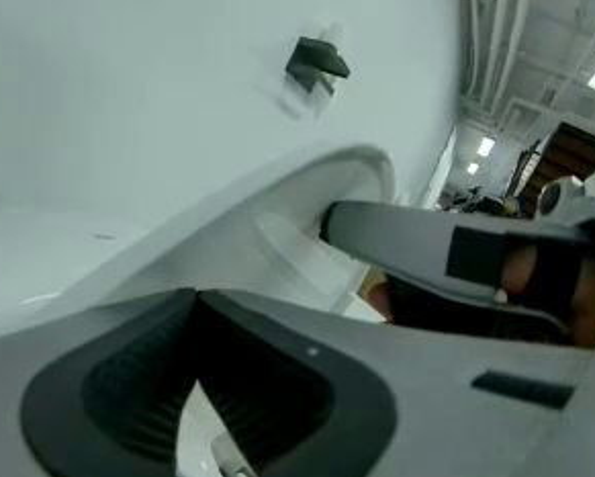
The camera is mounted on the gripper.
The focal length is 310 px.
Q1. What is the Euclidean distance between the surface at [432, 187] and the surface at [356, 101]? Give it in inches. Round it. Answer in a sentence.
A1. The 3D distance between the surface at [432, 187] and the surface at [356, 101] comes to 174 in.

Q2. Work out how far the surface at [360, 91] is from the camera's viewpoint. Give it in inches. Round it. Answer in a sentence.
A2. The distance between the lens and the surface at [360, 91] is 45 in.

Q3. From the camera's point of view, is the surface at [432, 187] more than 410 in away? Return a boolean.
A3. false

